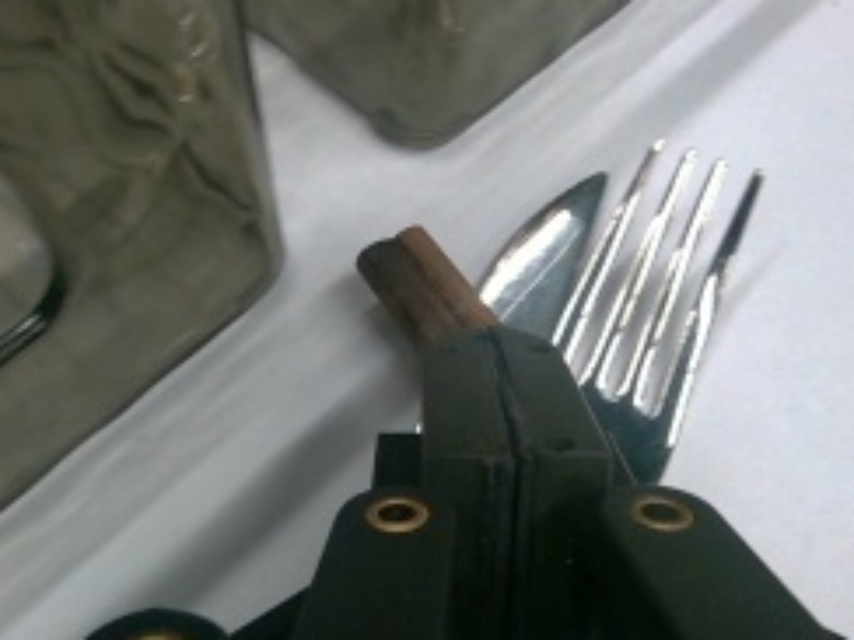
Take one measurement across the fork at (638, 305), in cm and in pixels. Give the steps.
Actual span ~ 2.4 cm
Opposite edges: (577, 286), (707, 328)
Span in pixels = sqrt((707 - 577)**2 + (328 - 286)**2) = 137 px
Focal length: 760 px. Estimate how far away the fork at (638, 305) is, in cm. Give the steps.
Depth = focal length * actual span / span in pixels = 760 * 2.4 / 137 = 13.3 cm
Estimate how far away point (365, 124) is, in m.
0.15
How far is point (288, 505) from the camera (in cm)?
11.7
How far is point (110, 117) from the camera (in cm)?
8.0
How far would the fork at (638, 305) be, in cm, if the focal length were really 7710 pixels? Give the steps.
Depth = focal length * actual span / span in pixels = 7710 * 2.4 / 137 = 135.1 cm
